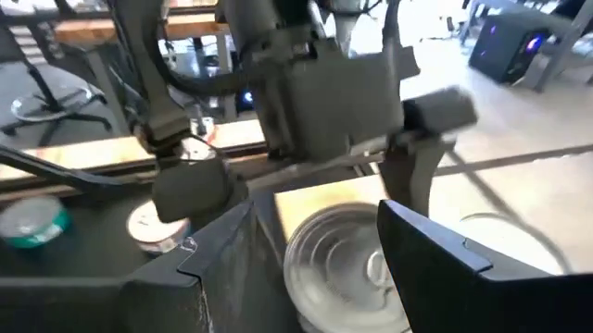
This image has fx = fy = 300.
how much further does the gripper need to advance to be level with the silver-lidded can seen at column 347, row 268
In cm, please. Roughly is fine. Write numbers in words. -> Three centimetres
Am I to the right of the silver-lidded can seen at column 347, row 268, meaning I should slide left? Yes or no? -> No
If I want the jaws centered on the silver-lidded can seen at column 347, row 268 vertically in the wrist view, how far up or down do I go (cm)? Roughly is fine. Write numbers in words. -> Down five centimetres
